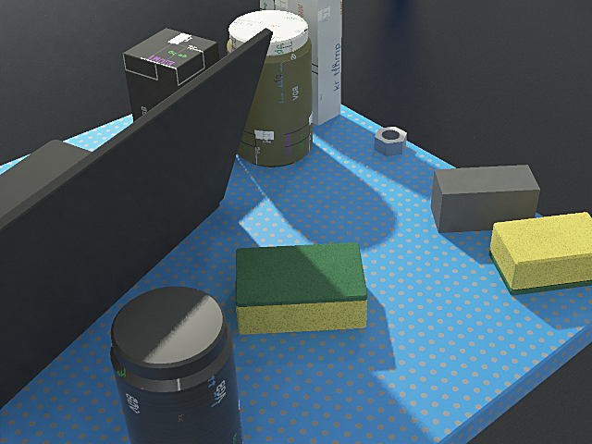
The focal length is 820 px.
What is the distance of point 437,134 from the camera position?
259.6 centimetres

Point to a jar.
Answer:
(277, 90)

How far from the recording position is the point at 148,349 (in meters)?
0.504

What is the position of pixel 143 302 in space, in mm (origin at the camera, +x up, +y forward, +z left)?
(-52, 537, 100)

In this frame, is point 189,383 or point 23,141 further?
point 23,141

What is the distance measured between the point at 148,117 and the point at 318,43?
36.4 centimetres

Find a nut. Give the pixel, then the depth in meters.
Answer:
[390,141], 0.897 meters

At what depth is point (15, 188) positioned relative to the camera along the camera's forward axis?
85.1 cm

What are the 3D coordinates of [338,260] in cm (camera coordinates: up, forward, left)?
(-3.3, 70.8, -3.6)

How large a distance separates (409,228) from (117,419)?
336 mm

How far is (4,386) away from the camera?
617mm

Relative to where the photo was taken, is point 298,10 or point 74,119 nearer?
point 298,10

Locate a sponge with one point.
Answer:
[300, 289]

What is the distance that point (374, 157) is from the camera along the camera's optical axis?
0.903 m

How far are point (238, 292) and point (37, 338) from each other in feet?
0.530

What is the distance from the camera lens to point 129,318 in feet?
1.723

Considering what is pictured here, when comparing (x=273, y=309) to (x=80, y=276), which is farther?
(x=273, y=309)

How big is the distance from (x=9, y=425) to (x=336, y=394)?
9.88 inches

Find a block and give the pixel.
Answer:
(482, 197)

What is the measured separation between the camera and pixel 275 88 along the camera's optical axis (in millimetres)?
826

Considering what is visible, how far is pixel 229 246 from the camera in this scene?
787mm
